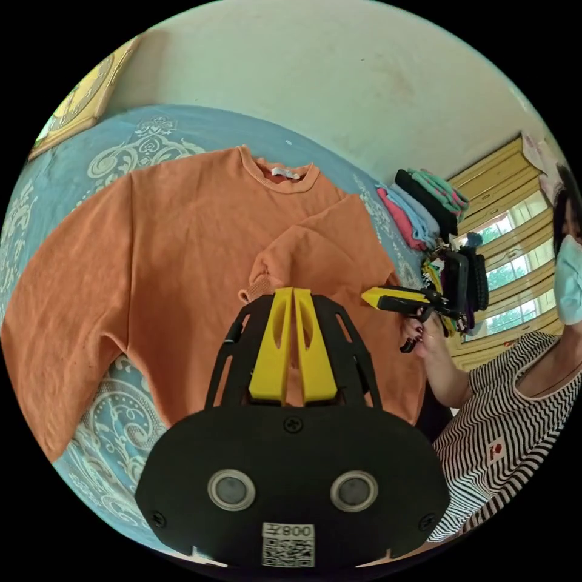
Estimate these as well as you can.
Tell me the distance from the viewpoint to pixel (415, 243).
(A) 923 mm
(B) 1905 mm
(A)
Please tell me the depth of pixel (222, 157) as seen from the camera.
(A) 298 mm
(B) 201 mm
(A)
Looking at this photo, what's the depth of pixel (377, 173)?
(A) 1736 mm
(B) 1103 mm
(B)
